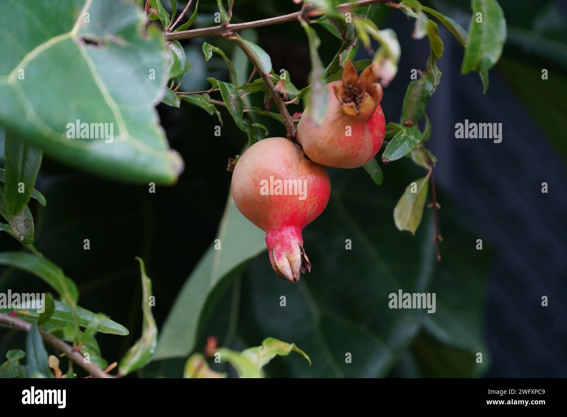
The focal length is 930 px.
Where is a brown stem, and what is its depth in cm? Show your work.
Pixel: (269, 86)
Endpoints: (235, 34), (294, 141)
Size in pixels = sqrt((294 - 235)**2 + (141 - 34)**2) = 122 px
Physical size ~ 6.3 cm
Depth = focal length * physical size / size in pixels = 930 * 6.3 / 122 = 48.0 cm
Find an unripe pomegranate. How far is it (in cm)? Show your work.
Pixel: (281, 198)
Endpoints: (269, 138), (295, 281)
Size in pixels = sqrt((295 - 269)**2 + (281 - 138)**2) = 145 px
Physical size ~ 7.5 cm
Depth = focal length * physical size / size in pixels = 930 * 7.5 / 145 = 48.1 cm
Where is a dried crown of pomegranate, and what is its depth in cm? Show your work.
Pixel: (358, 90)
Endpoints: (349, 60), (363, 116)
Size in pixels = sqrt((363 - 349)**2 + (116 - 60)**2) = 58 px
Physical size ~ 2.9 cm
Depth = focal length * physical size / size in pixels = 930 * 2.9 / 58 = 46.5 cm
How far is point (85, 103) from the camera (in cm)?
39.7
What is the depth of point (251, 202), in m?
0.480
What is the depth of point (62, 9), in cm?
43.7
